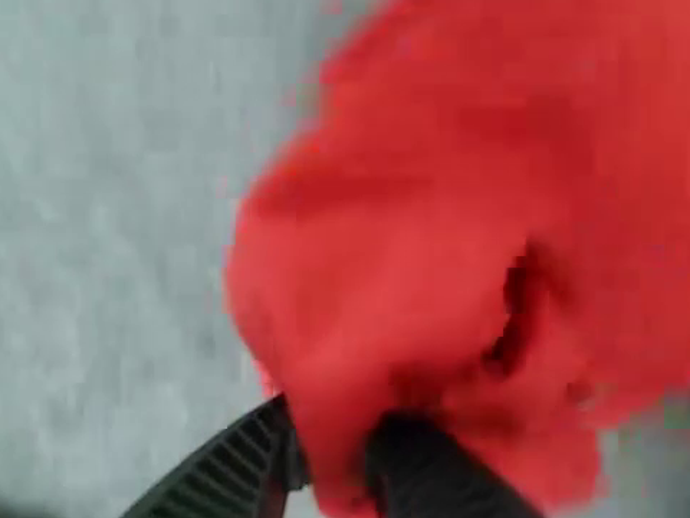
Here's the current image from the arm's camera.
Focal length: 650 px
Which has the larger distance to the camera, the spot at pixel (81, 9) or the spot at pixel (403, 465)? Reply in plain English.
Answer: Between the spot at pixel (81, 9) and the spot at pixel (403, 465), the one lying at greater depth is the spot at pixel (81, 9).
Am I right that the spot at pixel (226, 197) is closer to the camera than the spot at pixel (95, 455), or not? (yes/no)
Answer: Yes
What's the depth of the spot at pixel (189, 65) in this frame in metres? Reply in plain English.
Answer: Relative to the camera, the spot at pixel (189, 65) sits at a depth of 0.190 metres.
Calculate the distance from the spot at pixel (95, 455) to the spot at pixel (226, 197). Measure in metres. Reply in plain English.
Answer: From the spot at pixel (95, 455) to the spot at pixel (226, 197) it is 0.107 metres.
